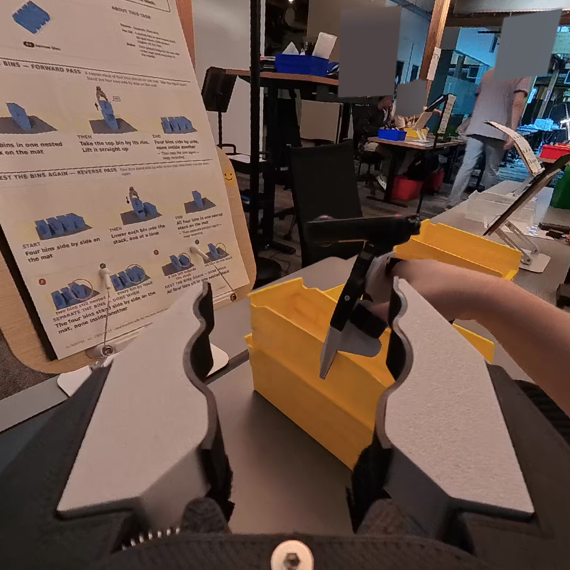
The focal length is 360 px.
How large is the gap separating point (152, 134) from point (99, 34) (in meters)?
0.108

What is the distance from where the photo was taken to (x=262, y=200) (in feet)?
9.231

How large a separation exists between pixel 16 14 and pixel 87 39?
6.4cm

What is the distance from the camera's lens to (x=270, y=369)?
502mm

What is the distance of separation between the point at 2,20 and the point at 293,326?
408 millimetres

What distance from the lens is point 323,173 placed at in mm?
1277

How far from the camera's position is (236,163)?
2.505 meters

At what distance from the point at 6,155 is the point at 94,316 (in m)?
0.173

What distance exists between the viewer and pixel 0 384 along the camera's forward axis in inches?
59.59

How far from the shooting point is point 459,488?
59 mm

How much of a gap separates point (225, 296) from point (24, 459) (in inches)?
18.64

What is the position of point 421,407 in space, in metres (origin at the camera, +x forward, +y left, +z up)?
(0.075, -0.030, -0.027)

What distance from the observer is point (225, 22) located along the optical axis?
5086mm

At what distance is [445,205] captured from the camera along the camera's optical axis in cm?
484.2

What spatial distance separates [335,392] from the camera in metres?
0.417

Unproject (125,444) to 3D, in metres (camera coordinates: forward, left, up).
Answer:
(0.071, 0.031, -0.032)

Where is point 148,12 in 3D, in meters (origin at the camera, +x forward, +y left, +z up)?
(0.485, 0.165, 0.331)

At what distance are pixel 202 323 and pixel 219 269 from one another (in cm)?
45.0
